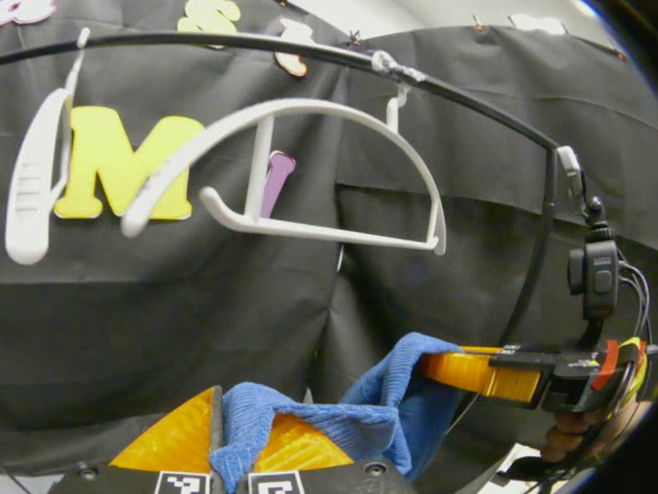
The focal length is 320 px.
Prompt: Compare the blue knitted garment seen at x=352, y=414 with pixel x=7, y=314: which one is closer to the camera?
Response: blue knitted garment seen at x=352, y=414

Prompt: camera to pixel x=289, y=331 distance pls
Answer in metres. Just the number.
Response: 1.027

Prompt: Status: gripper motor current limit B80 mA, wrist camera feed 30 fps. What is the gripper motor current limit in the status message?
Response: The gripper motor current limit is B80 mA.

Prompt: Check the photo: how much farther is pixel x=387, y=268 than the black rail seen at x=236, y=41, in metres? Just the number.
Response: 0.750

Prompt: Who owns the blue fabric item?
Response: The photo can't tell me that.

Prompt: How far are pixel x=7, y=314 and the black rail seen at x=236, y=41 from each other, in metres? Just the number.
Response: 0.695

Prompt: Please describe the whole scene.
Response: White hangers hang from a curved black rail in front of a dark fabric backdrop decorated with colourful letters. Below them, a blue ribbed fabric item is held between orange gripper fingers. A second gripper with cables is on the right, with part of a hand near it.

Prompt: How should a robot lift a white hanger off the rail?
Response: Grip it firmly near its hook and lift the hook up and clear of the rail before pulling it away.

